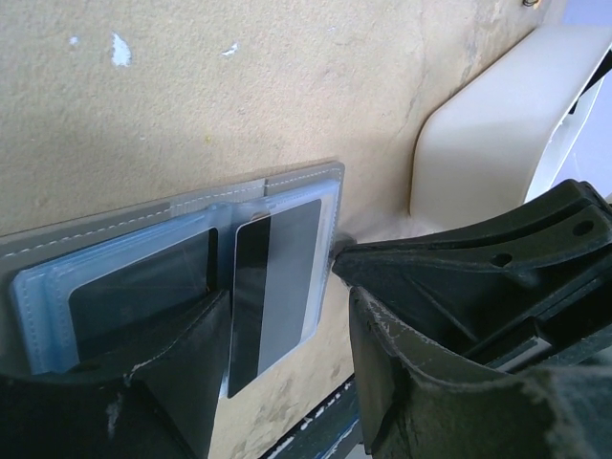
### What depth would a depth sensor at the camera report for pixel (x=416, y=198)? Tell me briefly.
Estimated at 282 millimeters.

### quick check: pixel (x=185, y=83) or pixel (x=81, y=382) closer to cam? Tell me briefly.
Going with pixel (x=81, y=382).

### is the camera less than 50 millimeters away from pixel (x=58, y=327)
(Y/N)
N

